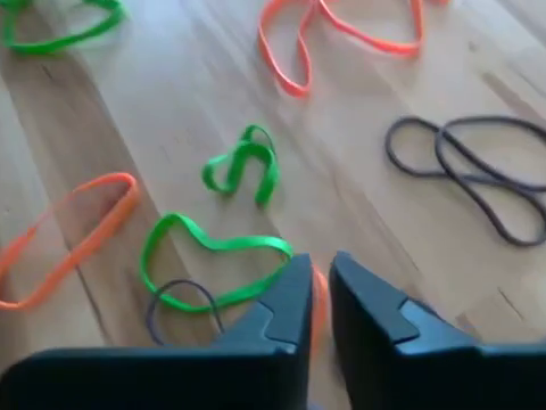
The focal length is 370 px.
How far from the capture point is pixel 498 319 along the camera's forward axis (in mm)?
148

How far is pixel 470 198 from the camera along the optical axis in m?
0.167

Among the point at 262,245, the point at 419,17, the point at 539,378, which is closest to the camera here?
the point at 539,378

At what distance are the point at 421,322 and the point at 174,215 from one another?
0.424 feet

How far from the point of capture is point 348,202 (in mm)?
170

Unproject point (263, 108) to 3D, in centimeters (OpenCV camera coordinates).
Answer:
(-0.5, -5.0, 19.1)

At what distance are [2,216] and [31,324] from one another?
0.055 m

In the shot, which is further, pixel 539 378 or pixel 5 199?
pixel 5 199

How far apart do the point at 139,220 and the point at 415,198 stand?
0.129 metres

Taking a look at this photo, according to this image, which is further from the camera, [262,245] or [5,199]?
[5,199]

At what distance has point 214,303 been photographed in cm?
15.7

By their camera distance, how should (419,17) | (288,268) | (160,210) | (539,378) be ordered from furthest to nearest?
(419,17) → (160,210) → (288,268) → (539,378)

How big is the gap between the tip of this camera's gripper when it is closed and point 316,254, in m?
0.055

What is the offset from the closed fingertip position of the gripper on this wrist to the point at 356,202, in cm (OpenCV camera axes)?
(2.3, -2.0, 6.2)

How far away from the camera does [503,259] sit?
15.6cm

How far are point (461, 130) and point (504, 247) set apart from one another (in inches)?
2.38

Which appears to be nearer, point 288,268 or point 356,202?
point 288,268

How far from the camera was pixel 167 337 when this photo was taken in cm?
15.6

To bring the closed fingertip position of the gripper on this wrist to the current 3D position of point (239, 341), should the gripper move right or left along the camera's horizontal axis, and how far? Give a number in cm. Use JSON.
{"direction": "left", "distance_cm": 2.1}

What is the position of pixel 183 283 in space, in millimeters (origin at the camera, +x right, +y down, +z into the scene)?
(-39, 34, 163)

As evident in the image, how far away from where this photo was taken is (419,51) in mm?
197

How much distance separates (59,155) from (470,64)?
0.219m

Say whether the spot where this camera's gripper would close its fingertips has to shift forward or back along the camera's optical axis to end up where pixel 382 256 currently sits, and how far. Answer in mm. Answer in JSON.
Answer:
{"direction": "forward", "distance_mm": 52}

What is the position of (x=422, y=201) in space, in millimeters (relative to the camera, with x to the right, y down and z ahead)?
(69, -2, 168)

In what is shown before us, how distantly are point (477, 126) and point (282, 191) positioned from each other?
0.336ft

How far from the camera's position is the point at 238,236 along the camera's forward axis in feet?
0.553

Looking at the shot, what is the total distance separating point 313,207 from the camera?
0.171 m
